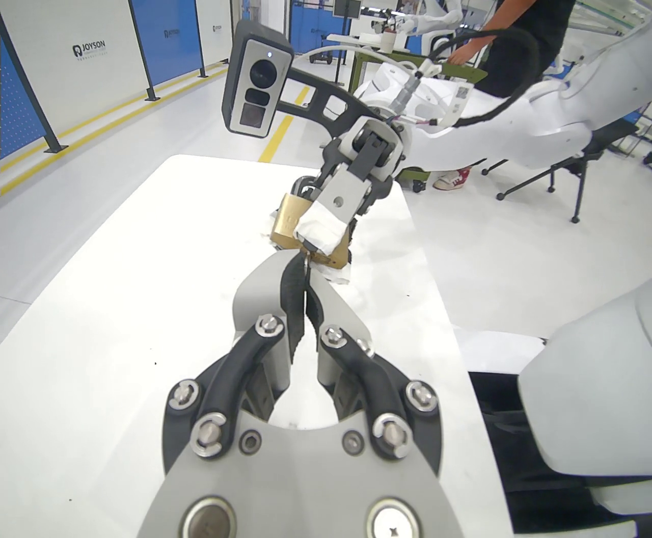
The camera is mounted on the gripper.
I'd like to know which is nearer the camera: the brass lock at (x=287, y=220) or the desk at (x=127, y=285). Closer: the brass lock
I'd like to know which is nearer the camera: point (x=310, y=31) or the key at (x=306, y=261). Closer: the key at (x=306, y=261)
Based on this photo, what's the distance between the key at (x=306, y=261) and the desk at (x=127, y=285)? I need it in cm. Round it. Roughly 34 centimetres.
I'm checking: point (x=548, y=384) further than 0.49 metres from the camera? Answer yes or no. no
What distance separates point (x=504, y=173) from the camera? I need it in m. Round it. I'd say 2.35 metres.
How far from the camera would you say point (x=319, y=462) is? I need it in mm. Looks like 54 millimetres.
